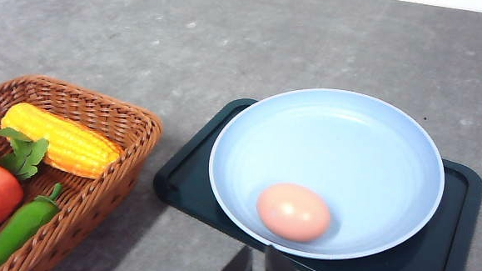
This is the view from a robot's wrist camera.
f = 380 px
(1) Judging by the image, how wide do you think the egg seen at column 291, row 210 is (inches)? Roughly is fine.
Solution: Approximately 2 inches.
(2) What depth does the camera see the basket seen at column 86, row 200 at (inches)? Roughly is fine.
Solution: Approximately 10 inches.
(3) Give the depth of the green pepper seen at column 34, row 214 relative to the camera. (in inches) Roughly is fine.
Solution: Approximately 11 inches.
